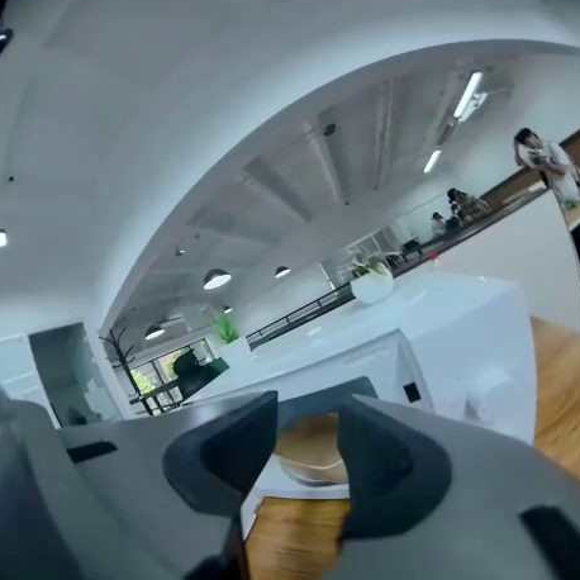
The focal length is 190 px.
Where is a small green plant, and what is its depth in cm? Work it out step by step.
Location: (227, 332)
Edges: (215, 314), (231, 342)
Size in the image = √((231 - 215)² + (342 - 314)²) = 32 px
Physical size ≈ 6.1 cm
Distance = focal length × physical size / size in the image = 190 × 6.1 / 32 = 36.2 cm
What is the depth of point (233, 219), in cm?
400.5
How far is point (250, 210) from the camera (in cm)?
401.3
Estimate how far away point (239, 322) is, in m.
7.432
